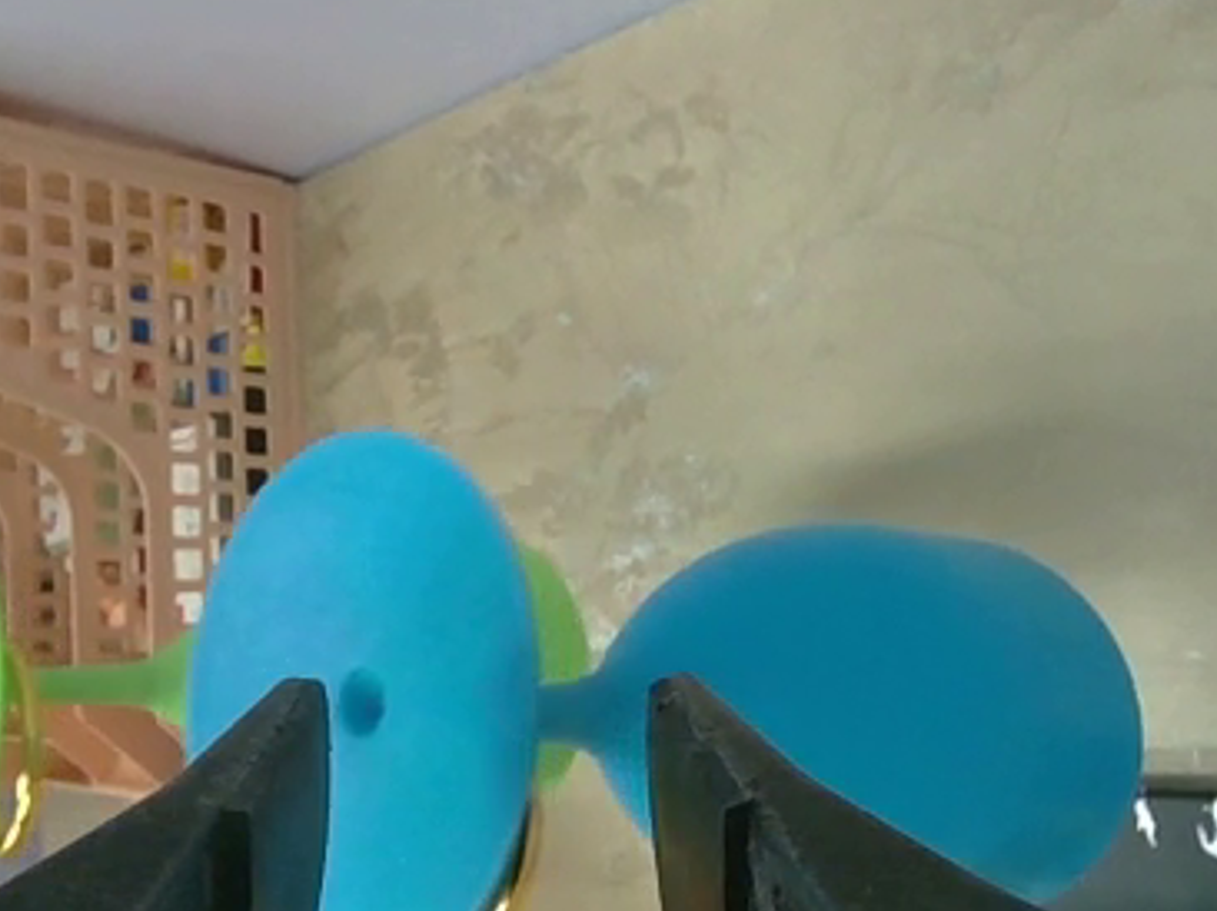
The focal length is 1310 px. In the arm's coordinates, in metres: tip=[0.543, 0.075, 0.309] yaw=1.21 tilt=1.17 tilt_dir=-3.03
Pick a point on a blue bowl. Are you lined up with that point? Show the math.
Blue bowl: pixel (906, 706)
Spot straight below the gripper: (951, 677)
Gap right in the picture ≈ -0.005 m
Gap up in the picture ≈ -0.004 m
Picture right, in the arm's axes = (cos(yaw), sin(yaw)) = (cos(1.21), sin(1.21)) = (0.353, 0.936)
Picture up, in the arm's axes = (-sin(yaw), cos(yaw)) = (-0.936, 0.353)
Move = gap right × picture right + gap up × picture up = -0.005 × (0.353, 0.936) + (-0.004) × (-0.936, 0.353) = (0.002, -0.006) m
Goal = tip + move = (0.543, 0.075) + (0.002, -0.006) = (0.545, 0.069) m
Length of the move = √(0.002² + (-0.006)²) = 0.006 m
Lined up (within 0.02 m)? 0.006 < 0.02, so yes
